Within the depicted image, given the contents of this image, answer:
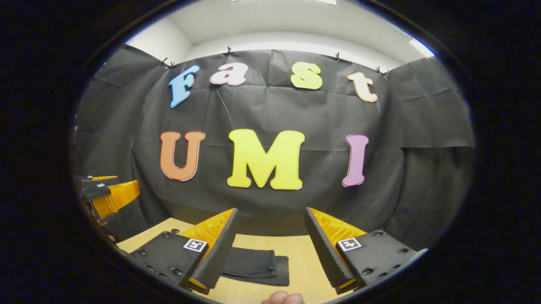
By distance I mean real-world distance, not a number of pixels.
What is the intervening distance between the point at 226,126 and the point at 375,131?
13.39 inches

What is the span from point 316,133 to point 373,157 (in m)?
0.155

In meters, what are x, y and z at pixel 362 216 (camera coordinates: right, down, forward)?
(0.219, 0.167, 0.239)

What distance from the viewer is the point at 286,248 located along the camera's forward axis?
205 millimetres

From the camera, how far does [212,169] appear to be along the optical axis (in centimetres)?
23.9

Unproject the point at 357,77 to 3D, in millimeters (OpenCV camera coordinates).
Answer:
(258, -267, 277)

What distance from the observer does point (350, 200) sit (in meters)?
0.242

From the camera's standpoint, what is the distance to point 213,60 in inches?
10.20

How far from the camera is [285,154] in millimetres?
240

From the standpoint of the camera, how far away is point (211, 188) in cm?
23.8

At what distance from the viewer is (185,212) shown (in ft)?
0.805

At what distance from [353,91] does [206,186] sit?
0.439 meters

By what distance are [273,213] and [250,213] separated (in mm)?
45

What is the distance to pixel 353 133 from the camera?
0.252m

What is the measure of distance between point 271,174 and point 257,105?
0.155m

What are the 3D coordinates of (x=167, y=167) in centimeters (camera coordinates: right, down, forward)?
(-24.0, 3.3, 24.5)

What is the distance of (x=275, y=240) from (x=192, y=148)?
0.918 feet

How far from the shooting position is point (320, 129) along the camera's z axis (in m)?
0.251
